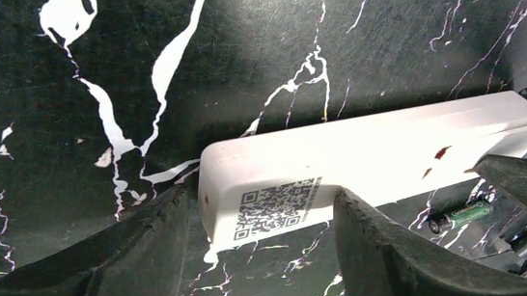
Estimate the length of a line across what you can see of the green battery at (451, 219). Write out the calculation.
Real span: about 4.1 cm
Opposite edges: (429, 227), (491, 207)
Apparent span = sqrt((491 - 429)^2 + (227 - 207)^2) = 65 px
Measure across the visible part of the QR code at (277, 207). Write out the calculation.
Real span: about 2.8 cm
Opposite edges: (238, 217), (314, 198)
Apparent span = sqrt((314 - 238)^2 + (217 - 198)^2) = 78 px
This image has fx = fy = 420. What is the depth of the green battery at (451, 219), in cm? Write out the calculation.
Depth = focal length * real span / apparent span = 420 * 4.1 / 65 = 26.5 cm
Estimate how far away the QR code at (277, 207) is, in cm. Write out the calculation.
Depth = focal length * real span / apparent span = 420 * 2.8 / 78 = 15.1 cm
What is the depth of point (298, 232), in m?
0.202
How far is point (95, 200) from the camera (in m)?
0.135
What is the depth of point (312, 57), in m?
0.131
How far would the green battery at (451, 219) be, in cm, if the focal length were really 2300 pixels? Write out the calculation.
Depth = focal length * real span / apparent span = 2300 * 4.1 / 65 = 145.1 cm
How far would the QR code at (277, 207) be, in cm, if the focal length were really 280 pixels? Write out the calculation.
Depth = focal length * real span / apparent span = 280 * 2.8 / 78 = 10.1 cm
